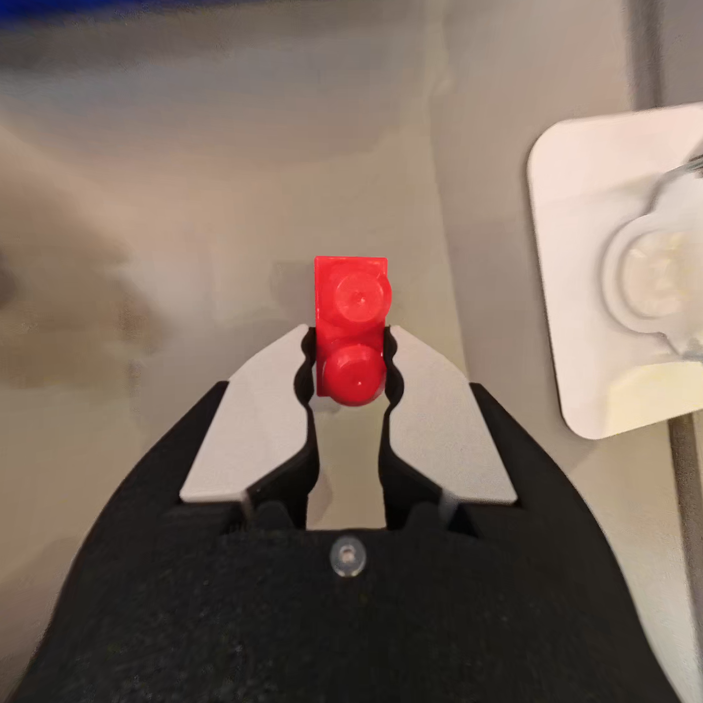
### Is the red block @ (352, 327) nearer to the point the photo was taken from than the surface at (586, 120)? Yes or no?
yes

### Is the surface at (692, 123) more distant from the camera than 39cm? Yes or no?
no

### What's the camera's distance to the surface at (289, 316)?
It's about 18.8cm away.

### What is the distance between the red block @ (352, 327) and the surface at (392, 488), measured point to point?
Approximately 6.2cm.

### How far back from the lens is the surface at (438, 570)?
I'd say 4.7cm.

